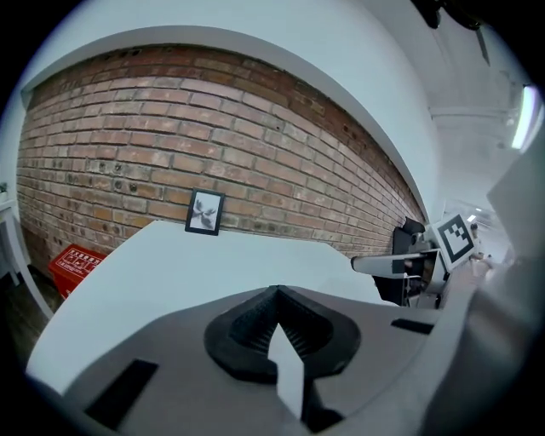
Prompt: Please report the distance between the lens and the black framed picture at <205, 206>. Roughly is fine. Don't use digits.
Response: forty centimetres

